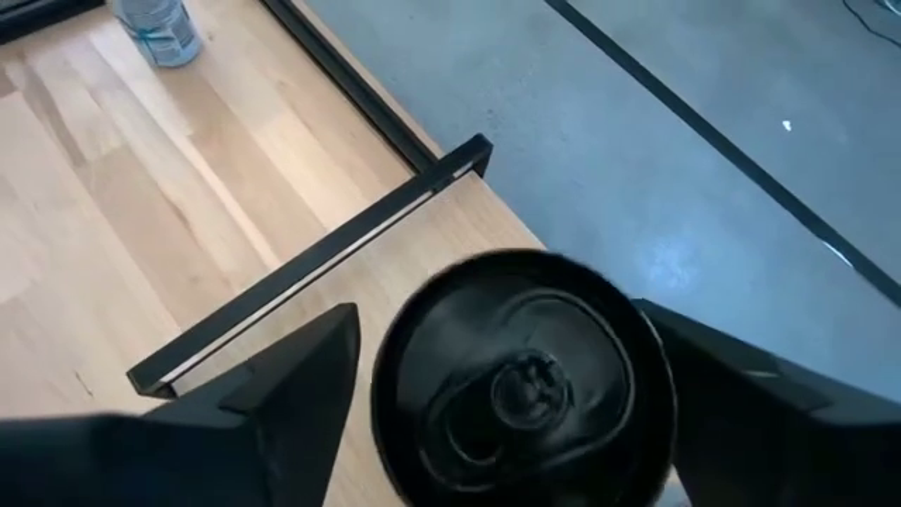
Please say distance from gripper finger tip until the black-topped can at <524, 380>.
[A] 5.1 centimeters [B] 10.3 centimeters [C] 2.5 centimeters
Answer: C
